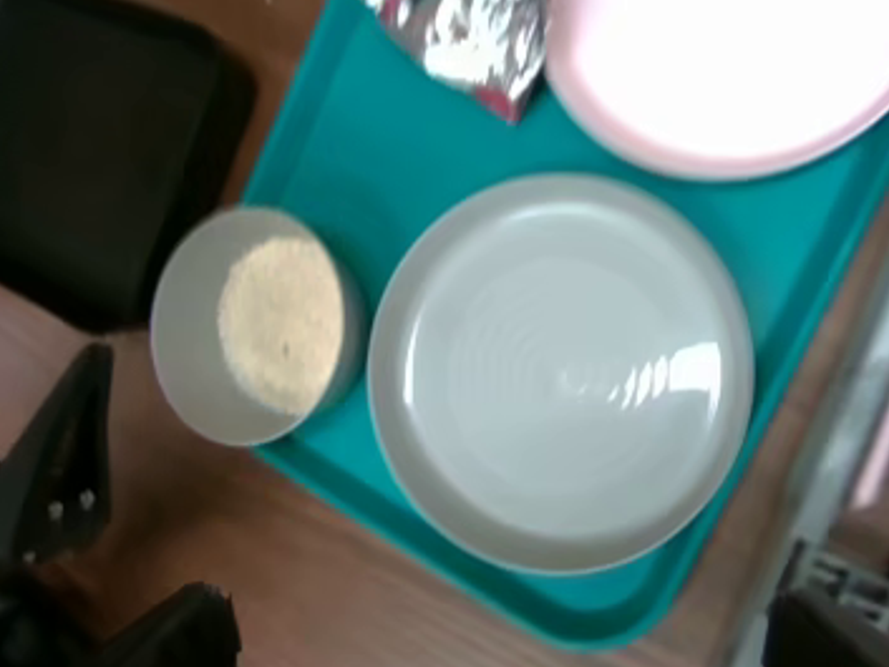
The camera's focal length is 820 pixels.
Determine the physical width of the white plate at x=560, y=358.
A: 37 cm
B: 72 cm
C: 19 cm
C
Depth reading at the shallow black tray?
A: 10 cm
B: 17 cm
C: 53 cm
D: 30 cm
C
Next, the distance between the white plate at x=560, y=358 and the shallow black tray at x=61, y=114.
A: 38 cm
B: 66 cm
A
